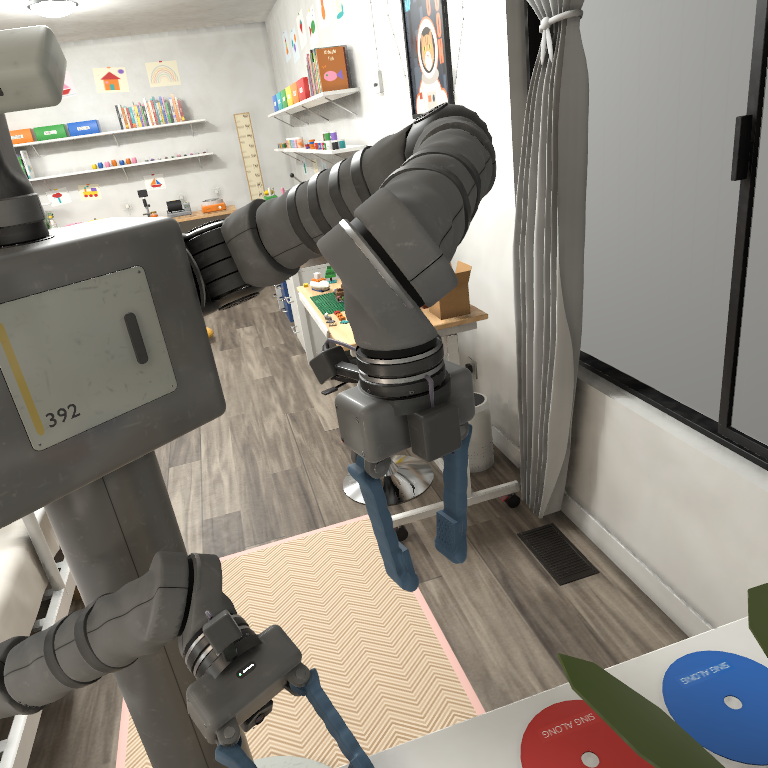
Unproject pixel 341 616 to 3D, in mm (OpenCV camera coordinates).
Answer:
(-130, 713, 1888)

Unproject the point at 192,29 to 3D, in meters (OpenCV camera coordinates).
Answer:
(-1.897, -3.512, 6.103)

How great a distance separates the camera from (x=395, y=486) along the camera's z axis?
97.06 inches

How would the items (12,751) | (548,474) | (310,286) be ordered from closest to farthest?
(12,751) → (548,474) → (310,286)

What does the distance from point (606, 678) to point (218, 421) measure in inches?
129.24

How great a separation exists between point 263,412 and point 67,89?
4.666 metres

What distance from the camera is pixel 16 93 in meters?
0.574

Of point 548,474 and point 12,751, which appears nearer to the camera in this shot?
point 12,751

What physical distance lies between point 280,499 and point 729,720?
2132 millimetres

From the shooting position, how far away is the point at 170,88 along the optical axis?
20.422 ft

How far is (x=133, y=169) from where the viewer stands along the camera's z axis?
6383 millimetres

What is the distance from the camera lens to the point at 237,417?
132.24 inches

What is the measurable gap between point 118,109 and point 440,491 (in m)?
5.481

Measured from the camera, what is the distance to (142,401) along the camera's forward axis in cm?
74.9

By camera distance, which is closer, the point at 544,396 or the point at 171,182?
the point at 544,396

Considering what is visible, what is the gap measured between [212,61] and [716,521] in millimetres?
6496

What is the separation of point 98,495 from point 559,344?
1333 millimetres

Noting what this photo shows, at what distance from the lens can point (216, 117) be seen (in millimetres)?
6430

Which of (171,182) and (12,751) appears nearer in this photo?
(12,751)

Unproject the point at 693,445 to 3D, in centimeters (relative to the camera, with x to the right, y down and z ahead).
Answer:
(74.7, 14.8, 148.7)

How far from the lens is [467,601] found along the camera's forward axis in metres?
1.883

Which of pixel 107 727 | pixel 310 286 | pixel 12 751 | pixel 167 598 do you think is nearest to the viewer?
pixel 167 598

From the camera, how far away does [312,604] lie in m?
1.953
